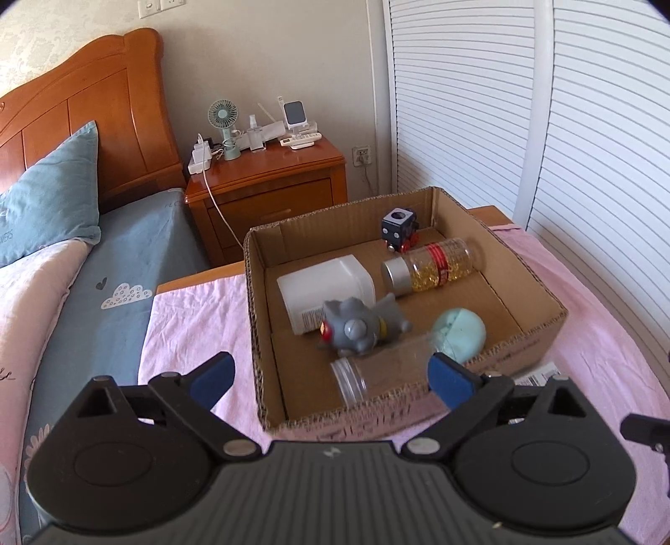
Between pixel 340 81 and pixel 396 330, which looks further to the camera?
pixel 340 81

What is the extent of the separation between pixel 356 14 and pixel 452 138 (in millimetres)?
644

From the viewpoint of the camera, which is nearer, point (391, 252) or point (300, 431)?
point (300, 431)

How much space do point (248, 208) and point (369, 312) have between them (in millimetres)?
715

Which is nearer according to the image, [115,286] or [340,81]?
[115,286]

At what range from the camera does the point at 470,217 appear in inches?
12.68

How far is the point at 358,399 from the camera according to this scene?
0.651ft

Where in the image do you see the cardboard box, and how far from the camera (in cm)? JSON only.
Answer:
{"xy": [523, 268], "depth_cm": 25.0}

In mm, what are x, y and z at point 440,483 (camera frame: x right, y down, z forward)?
(21, 38, 47)

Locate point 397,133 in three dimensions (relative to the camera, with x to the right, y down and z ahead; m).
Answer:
(0.279, -0.609, 1.171)

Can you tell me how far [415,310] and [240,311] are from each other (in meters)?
0.198

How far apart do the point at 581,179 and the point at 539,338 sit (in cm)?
43.7

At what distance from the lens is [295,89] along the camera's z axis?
3.358 feet

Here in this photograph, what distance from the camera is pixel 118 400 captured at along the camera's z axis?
6.9 centimetres

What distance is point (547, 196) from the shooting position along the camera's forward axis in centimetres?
51.9

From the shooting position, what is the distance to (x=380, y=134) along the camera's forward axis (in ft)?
4.016

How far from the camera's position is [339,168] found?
0.873 metres

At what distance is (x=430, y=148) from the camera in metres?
0.984
